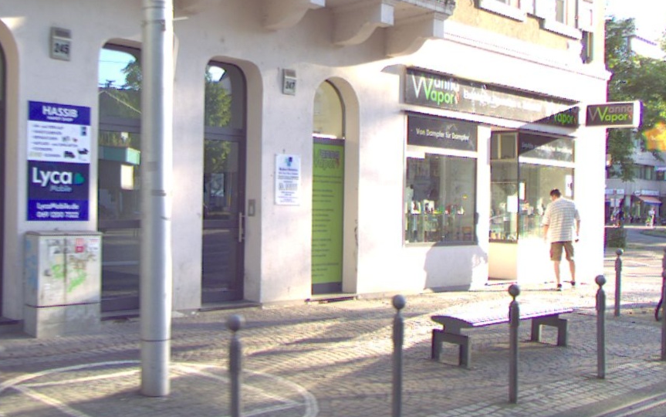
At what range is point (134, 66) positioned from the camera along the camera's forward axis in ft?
33.7

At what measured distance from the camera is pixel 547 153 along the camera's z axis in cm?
1672

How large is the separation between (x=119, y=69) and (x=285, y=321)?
4094mm

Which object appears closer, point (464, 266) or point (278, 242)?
point (278, 242)

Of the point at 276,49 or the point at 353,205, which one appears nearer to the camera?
the point at 276,49

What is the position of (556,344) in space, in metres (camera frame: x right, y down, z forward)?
(2.42, 1.43, 8.91)

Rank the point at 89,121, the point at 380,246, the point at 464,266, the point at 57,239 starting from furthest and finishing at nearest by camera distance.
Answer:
the point at 464,266
the point at 380,246
the point at 89,121
the point at 57,239

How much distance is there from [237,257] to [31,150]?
144 inches

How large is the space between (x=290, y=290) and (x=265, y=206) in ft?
4.15

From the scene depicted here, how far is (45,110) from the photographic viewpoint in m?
8.24

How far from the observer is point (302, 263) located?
1133 centimetres

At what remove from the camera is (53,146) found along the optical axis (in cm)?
831

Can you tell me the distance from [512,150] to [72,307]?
13323 mm

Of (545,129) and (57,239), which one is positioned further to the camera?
(545,129)

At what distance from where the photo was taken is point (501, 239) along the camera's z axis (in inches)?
633

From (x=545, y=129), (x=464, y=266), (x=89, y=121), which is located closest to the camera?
(x=89, y=121)

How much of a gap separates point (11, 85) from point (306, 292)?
5189mm

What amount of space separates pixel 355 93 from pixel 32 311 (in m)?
6.29

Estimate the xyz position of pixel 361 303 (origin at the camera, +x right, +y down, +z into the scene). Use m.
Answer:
(0.39, 1.32, 11.32)

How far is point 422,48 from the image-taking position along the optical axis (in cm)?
1336

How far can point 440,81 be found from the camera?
13768mm

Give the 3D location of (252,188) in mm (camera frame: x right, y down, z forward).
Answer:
(-1149, -279, 10819)

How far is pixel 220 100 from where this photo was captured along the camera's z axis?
39.0 ft
